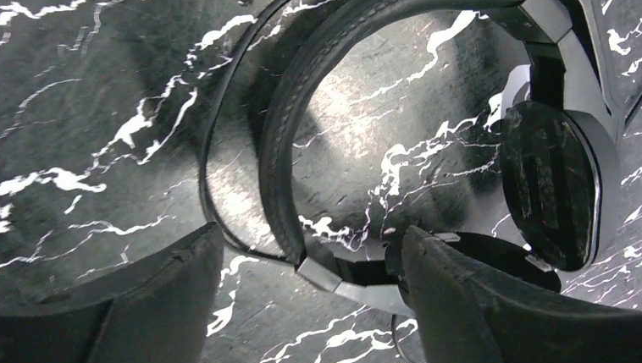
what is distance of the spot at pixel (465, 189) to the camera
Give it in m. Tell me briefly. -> 0.226 meters, roughly.
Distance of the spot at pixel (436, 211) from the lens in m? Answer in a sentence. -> It's 0.228 meters away.
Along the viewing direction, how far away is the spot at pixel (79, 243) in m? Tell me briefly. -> 0.179 meters.
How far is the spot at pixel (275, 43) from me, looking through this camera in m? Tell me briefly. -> Around 0.162 meters.
